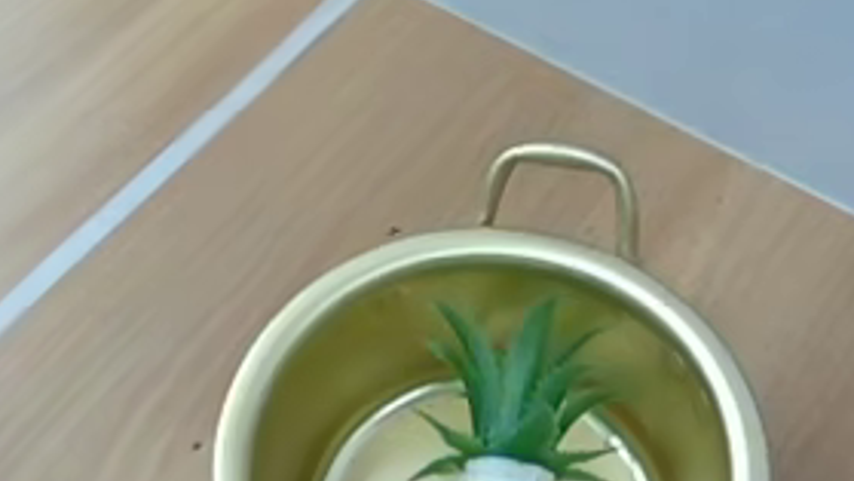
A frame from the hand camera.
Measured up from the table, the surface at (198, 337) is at zero centimetres.
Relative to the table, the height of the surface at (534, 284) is seven centimetres.
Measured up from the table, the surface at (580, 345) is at five centimetres.
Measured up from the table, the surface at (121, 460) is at zero centimetres.
